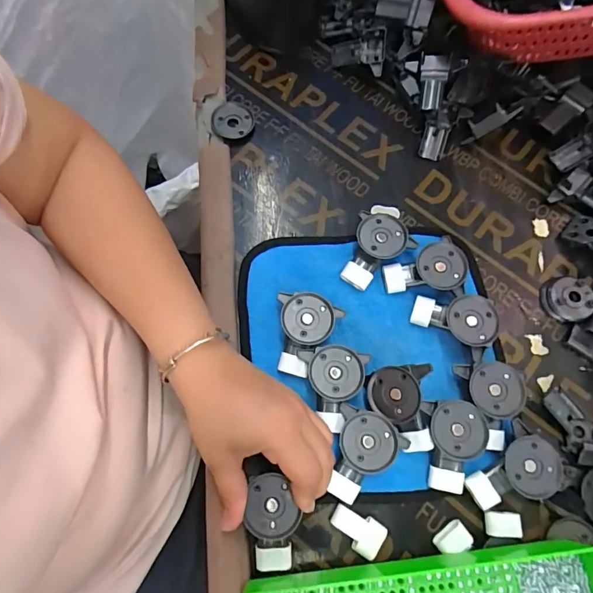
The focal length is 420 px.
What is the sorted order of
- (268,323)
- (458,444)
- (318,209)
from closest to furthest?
(458,444)
(268,323)
(318,209)

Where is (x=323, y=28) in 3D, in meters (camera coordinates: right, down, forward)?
(0.030, -0.302, 0.487)

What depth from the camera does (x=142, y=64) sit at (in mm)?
770

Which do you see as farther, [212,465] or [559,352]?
[559,352]

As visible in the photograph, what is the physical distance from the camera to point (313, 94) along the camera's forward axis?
448 mm

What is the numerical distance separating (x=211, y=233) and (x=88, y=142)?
122 mm

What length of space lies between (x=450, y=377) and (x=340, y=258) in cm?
13.9

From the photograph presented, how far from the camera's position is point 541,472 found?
12.54 inches

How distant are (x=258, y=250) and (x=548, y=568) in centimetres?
32.1

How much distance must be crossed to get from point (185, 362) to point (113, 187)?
14.5 cm

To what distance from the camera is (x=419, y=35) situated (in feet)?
1.445

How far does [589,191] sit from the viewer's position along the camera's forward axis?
0.416 meters

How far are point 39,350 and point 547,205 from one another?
44.7cm

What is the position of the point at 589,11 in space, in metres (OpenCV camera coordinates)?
(0.232, -0.225, 0.350)

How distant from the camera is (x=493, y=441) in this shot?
0.334 metres

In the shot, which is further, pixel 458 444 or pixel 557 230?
pixel 557 230

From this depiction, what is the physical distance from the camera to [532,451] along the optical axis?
1.056 feet

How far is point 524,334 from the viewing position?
38.2 centimetres

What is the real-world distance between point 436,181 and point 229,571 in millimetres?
382

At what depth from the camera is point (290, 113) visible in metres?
0.442

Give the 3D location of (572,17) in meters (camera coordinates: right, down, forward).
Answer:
(0.223, -0.225, 0.357)

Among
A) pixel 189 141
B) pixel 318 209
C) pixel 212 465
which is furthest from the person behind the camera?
pixel 189 141

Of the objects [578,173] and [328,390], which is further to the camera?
[578,173]
